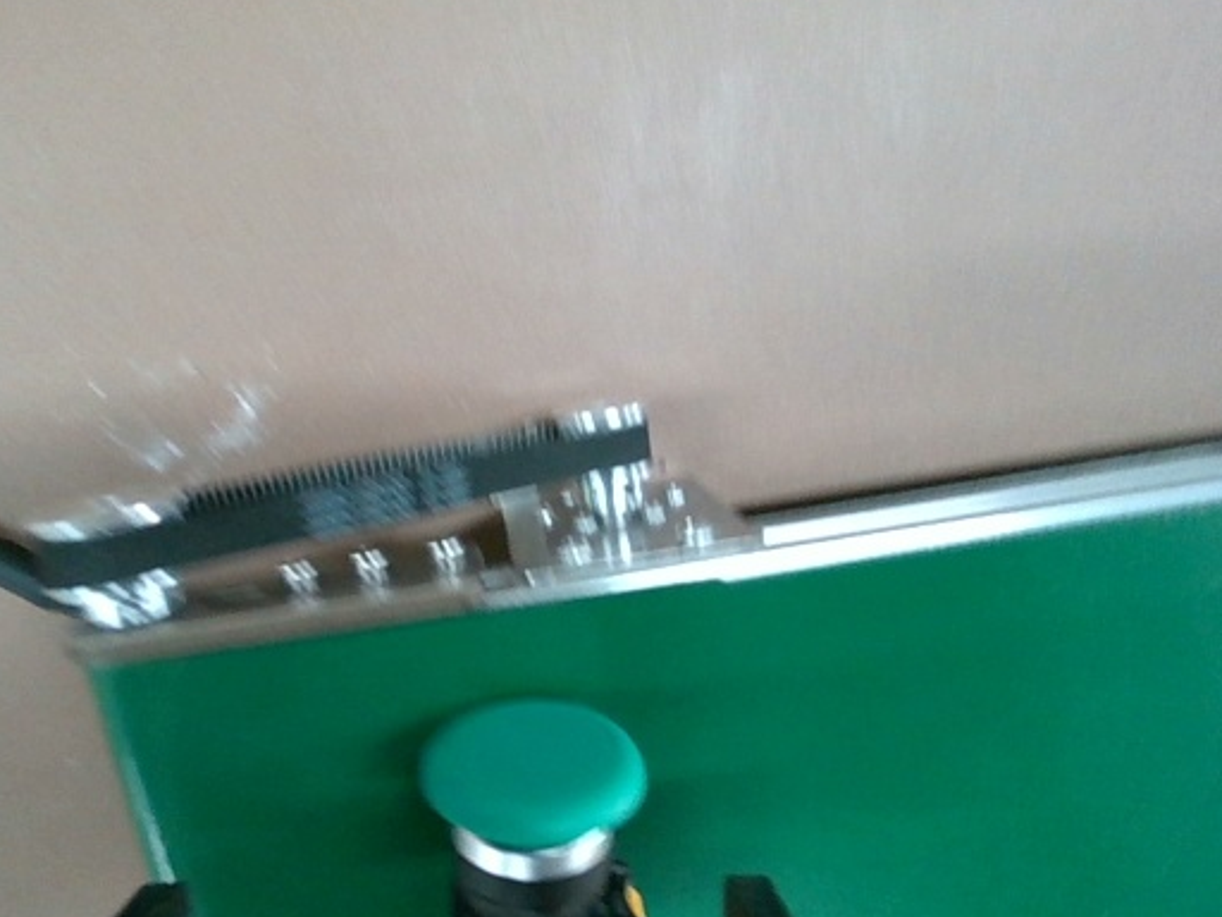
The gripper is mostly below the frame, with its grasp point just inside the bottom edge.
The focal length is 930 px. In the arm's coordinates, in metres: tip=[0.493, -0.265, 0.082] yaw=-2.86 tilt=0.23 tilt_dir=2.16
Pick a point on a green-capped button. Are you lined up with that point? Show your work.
Green-capped button: at (533, 774)
Going straight down, the gripper lands at: (461, 856)
Offset right in the image ≈ 0.014 m
Offset up in the image ≈ 0.016 m
Image right, in the arm's axes = (cos(yaw), sin(yaw)) = (cos(-2.86), sin(-2.86)) = (-0.961, -0.278)
Image up, in the arm's axes = (-sin(yaw), cos(yaw)) = (0.278, -0.961)
Move = offset right × image right + offset up × image up = 0.014 × (-0.961, -0.278) + 0.016 × (0.278, -0.961) = (-0.009, -0.019) m
Goal = tip + move = (0.493, -0.265) + (-0.009, -0.019) = (0.484, -0.284) m
Length of the move = √((-0.009)² + (-0.019)²) = 0.021 m
Lined up (within 0.02 m)? 0.021 ≥ 0.02, so no
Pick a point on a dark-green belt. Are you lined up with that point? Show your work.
Dark-green belt: at (991, 758)
Going straight down, the gripper lands at: (461, 856)
Offset right in the image ≈ 0.111 m
Offset up in the image ≈ 0.007 m
Image right, in the arm's axes = (cos(yaw), sin(yaw)) = (cos(-2.86), sin(-2.86)) = (-0.961, -0.278)
Image up, in the arm's axes = (-sin(yaw), cos(yaw)) = (0.278, -0.961)
Move = offset right × image right + offset up × image up = 0.111 × (-0.961, -0.278) + 0.007 × (0.278, -0.961) = (-0.105, -0.038) m
Goal = tip + move = (0.493, -0.265) + (-0.105, -0.038) = (0.388, -0.303) m
Length of the move = √((-0.105)² + (-0.038)²) = 0.112 m
Lined up (within 0.02 m)? 0.112 ≥ 0.02, so no
